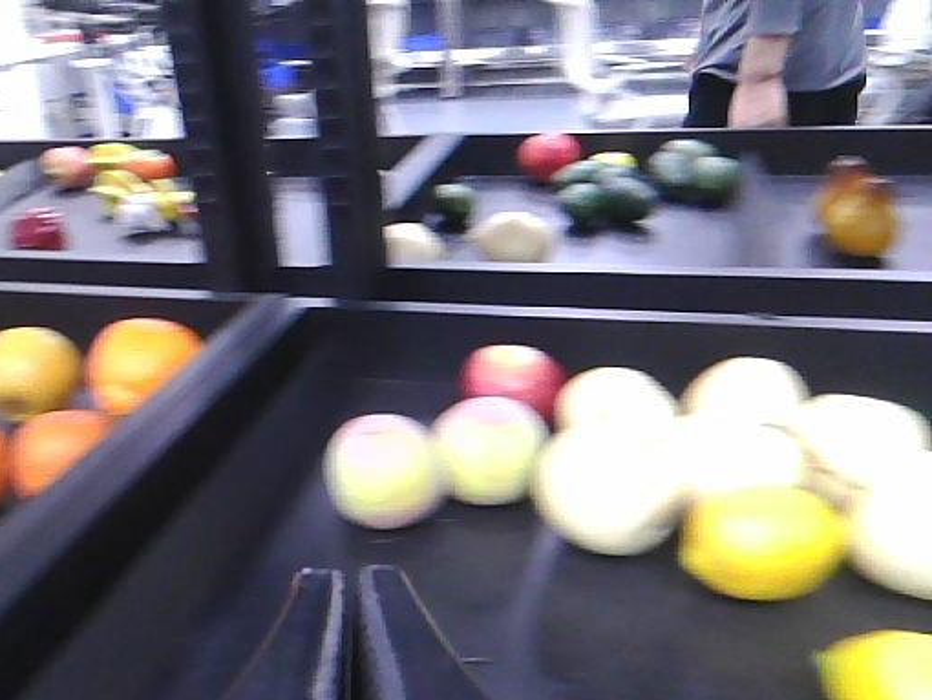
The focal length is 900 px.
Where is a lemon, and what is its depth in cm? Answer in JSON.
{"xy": [759, 543], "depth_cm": 50.4}
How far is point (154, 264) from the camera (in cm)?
100.5
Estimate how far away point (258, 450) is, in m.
0.716
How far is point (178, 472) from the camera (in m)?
0.608
